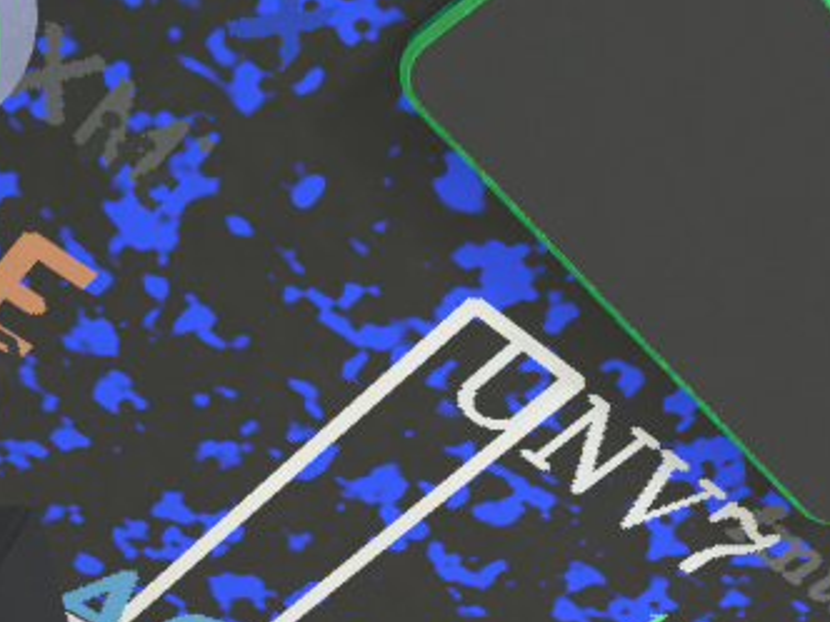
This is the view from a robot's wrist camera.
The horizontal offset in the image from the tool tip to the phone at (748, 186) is 30 millimetres right.
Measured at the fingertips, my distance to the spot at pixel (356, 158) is 126 millimetres.
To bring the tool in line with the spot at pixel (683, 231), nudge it right.
